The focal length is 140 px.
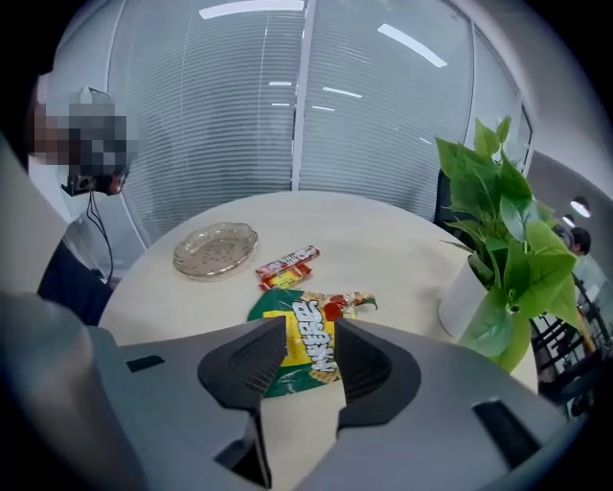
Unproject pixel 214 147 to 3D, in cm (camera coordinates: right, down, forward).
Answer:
(-42.2, -44.9, 50.9)

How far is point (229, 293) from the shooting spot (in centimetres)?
19.0

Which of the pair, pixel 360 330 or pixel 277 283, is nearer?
pixel 360 330

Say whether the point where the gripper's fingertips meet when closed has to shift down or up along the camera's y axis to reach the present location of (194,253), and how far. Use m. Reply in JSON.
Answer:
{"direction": "up", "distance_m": 0.039}

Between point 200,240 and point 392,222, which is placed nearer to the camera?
point 200,240

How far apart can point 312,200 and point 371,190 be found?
0.434 m

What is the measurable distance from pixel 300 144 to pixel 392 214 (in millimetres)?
488

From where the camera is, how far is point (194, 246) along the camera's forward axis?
24.5cm

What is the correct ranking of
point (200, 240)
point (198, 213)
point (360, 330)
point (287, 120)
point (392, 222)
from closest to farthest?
point (360, 330) → point (200, 240) → point (392, 222) → point (287, 120) → point (198, 213)

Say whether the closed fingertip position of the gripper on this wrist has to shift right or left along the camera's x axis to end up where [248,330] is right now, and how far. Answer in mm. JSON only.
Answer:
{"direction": "left", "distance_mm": 31}

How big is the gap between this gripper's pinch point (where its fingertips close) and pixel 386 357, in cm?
7.0

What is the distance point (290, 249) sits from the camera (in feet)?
0.934

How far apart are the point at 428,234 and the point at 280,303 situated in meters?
0.513

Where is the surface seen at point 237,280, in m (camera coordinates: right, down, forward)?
(-0.111, 0.054, 0.211)

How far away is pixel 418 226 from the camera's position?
442 millimetres

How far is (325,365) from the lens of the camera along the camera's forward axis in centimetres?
12.1

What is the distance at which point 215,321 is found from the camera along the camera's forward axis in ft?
0.505

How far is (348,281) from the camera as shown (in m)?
0.228

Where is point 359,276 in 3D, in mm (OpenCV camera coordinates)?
(90, 52, 238)

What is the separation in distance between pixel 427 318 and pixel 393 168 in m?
0.805

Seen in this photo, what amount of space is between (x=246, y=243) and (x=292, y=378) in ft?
0.764

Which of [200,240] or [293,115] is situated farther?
[293,115]

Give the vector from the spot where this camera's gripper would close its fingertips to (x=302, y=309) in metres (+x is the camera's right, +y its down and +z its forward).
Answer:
(0.001, 0.020, 0.053)

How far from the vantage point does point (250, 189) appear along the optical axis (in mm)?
659

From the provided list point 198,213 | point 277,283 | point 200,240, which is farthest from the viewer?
point 198,213

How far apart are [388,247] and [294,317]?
276 mm

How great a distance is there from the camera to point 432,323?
163 mm
